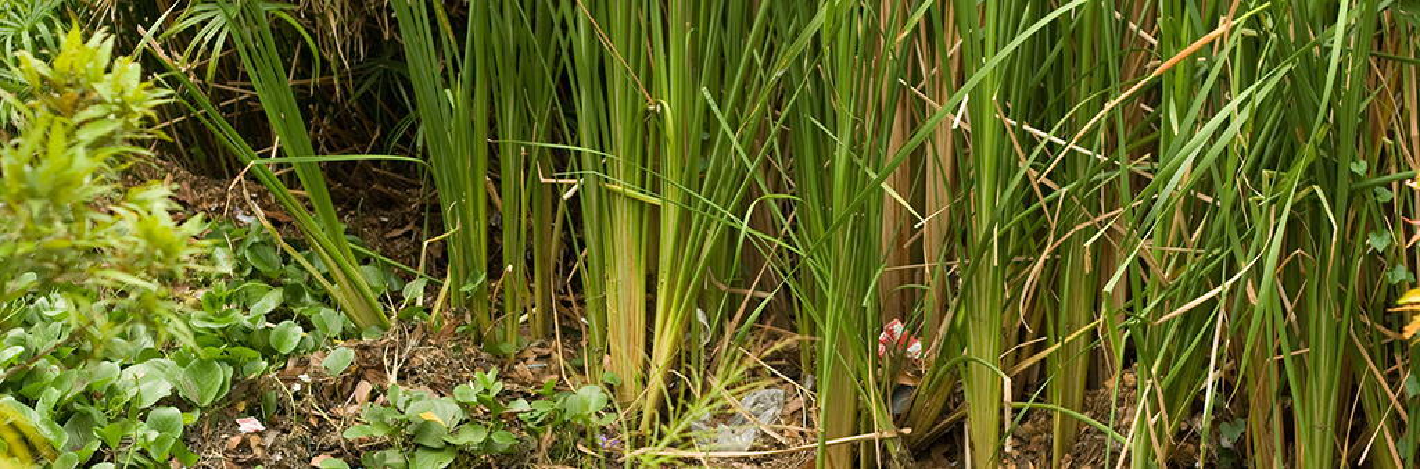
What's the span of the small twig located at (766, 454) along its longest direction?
Approximately 0.40 metres.

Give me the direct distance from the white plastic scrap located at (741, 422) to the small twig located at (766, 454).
About 0.15 metres apart.

